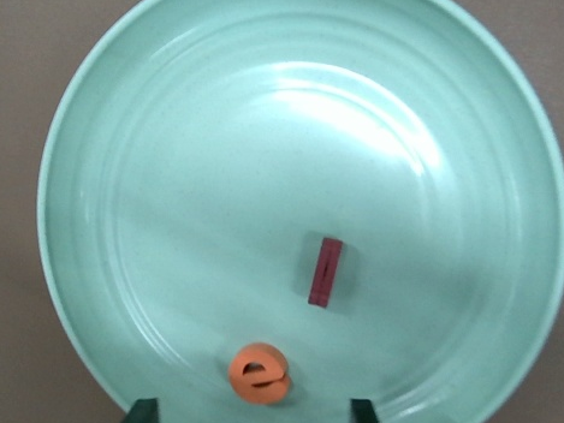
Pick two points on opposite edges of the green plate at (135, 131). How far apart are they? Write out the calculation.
Physical size ≈ 19.4 cm
Edges: (93, 50), (516, 386)
Apparent size = √((516 - 93)² + (386 - 50)²) = 540 px
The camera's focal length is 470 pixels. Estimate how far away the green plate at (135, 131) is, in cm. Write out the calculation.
Depth = focal length × physical size / apparent size = 470 × 19.4 / 540 = 16.9 cm
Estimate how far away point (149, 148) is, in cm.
18.9
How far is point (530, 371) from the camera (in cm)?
18.8
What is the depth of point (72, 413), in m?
0.234
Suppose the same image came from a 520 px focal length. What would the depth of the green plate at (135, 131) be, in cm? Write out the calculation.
Depth = focal length × physical size / apparent size = 520 × 19.4 / 540 = 18.7 cm
